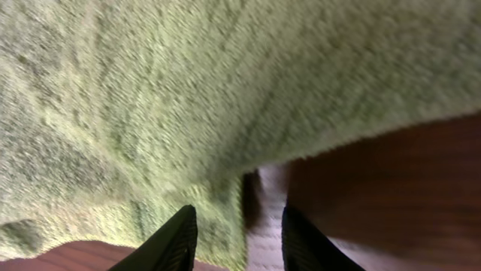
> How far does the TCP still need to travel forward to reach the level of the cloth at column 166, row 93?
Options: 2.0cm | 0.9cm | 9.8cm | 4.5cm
2.0cm
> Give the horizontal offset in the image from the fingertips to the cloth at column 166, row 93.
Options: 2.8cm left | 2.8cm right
2.8cm left
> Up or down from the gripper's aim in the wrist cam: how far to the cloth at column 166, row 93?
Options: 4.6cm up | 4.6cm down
4.6cm up
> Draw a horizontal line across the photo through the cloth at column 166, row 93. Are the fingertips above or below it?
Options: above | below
below
